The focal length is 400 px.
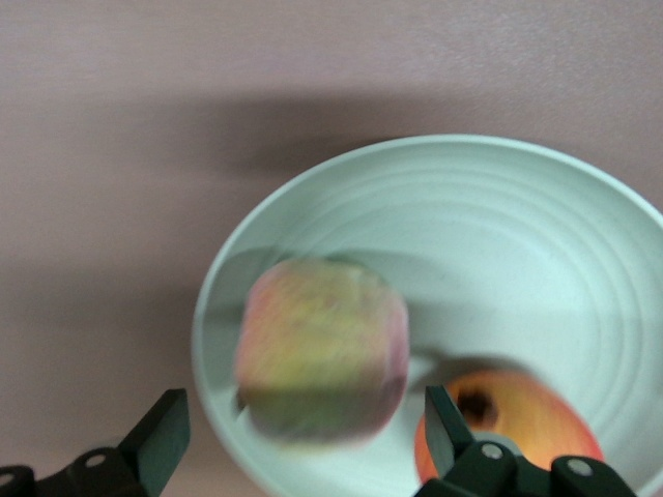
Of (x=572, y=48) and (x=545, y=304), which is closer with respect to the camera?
(x=572, y=48)

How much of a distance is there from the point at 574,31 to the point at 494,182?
62 millimetres

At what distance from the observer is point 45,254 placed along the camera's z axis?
22.5 centimetres

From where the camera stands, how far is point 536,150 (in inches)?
6.21

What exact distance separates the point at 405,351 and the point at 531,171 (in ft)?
0.297

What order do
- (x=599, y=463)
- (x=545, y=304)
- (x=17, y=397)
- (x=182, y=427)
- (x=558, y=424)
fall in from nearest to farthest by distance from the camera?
(x=599, y=463)
(x=182, y=427)
(x=558, y=424)
(x=545, y=304)
(x=17, y=397)

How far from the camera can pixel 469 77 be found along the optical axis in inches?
6.36

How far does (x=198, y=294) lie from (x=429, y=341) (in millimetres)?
126

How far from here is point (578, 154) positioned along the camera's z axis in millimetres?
167

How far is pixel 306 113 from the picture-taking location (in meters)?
0.177

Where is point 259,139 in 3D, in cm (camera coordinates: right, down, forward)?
(-3.4, -5.1, 18.4)

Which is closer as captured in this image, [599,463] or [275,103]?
[599,463]

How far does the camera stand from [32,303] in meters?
0.240

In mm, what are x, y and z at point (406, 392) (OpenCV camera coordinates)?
(40, 78, 218)

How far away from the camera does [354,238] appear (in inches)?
7.50

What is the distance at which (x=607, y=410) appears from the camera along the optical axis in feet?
0.653

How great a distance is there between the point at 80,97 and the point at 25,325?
5.95 inches

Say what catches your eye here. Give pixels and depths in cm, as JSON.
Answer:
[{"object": "green plate", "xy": [497, 229], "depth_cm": 18.0}, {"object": "peach", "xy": [322, 353], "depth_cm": 14.6}, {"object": "red fruit", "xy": [513, 419], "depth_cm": 16.4}]
